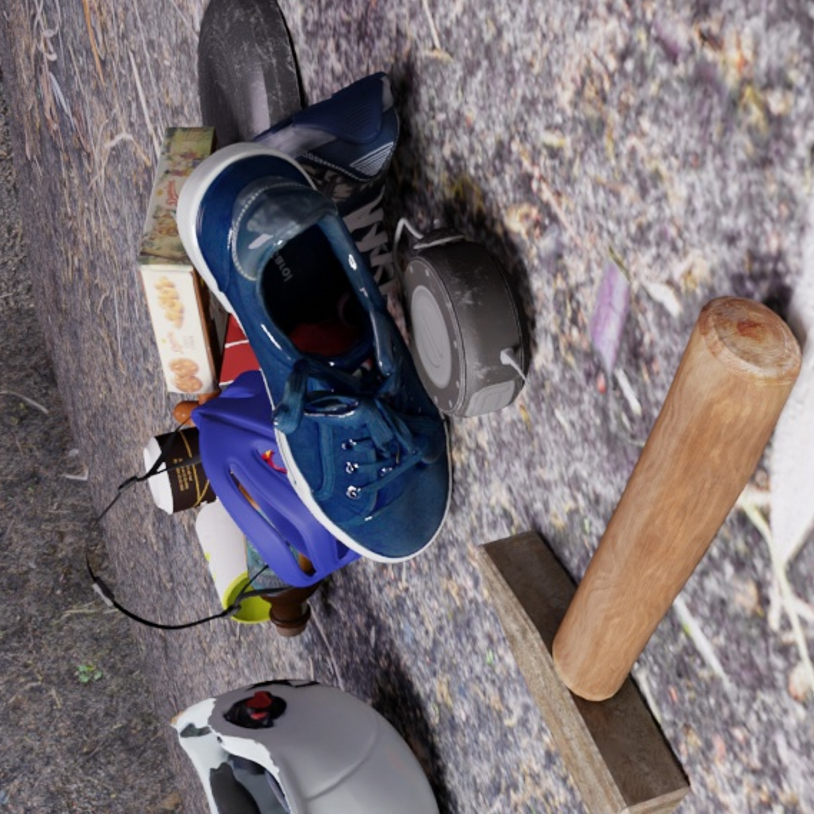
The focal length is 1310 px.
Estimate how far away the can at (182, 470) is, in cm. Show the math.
Edge pixels: (164, 433), (184, 510)
Real size ≈ 7.3 cm
Size in the image = √((184 - 164)² + (510 - 433)²) = 80 px
Distance from the camera = focal length × real size / size in the image = 1310 × 7.3 / 80 = 119.5 cm
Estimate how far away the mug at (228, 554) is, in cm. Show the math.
Edge pixels: (209, 502), (252, 623)
Real size ≈ 12.6 cm
Size in the image = √((252 - 209)² + (623 - 502)²) = 128 px
Distance from the camera = focal length × real size / size in the image = 1310 × 12.6 / 128 = 129.0 cm
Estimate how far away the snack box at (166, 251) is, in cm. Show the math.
Edge pixels: (174, 127), (179, 396)
Real size ≈ 20.2 cm
Size in the image = √((179 - 174)² + (396 - 127)²) = 269 px
Distance from the camera = focal length × real size / size in the image = 1310 × 20.2 / 269 = 98.4 cm
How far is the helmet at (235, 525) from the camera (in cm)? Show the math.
Edge pixels: (190, 414), (305, 623)
Real size ≈ 17.0 cm
Size in the image = √((305 - 190)² + (623 - 414)²) = 239 px
Distance from the camera = focal length × real size / size in the image = 1310 × 17.0 / 239 = 93.2 cm
